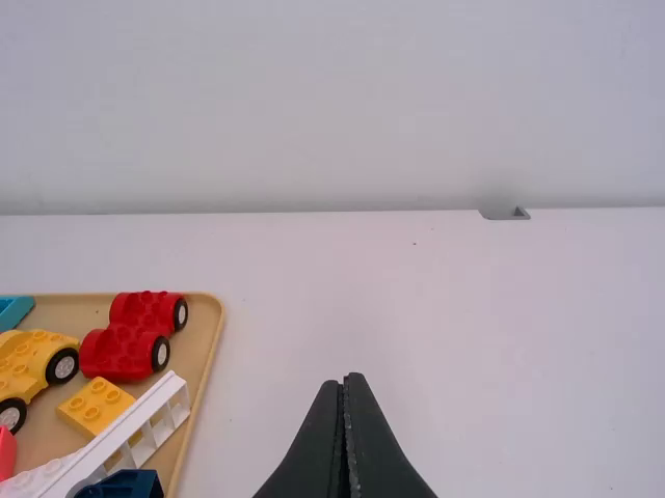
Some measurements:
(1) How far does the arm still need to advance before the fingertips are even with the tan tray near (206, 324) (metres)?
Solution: 0.233 m
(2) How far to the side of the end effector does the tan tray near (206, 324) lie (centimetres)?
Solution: 12.4 cm to the left
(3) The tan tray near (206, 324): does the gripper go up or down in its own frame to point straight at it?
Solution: down
